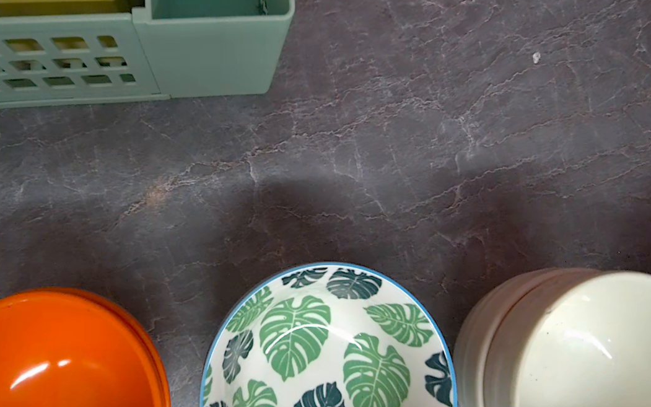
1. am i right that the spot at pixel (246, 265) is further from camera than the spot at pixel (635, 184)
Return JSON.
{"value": false}
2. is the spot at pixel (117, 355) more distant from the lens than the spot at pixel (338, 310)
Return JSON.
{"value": false}
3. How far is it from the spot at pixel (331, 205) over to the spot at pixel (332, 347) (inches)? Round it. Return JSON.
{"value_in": 3}
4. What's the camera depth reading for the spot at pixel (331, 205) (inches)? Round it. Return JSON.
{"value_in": 11}
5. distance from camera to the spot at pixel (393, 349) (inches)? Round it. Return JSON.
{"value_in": 9}
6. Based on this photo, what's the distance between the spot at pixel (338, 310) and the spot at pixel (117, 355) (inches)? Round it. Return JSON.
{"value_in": 5}
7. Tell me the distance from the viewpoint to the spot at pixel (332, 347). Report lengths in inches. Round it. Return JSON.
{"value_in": 10}
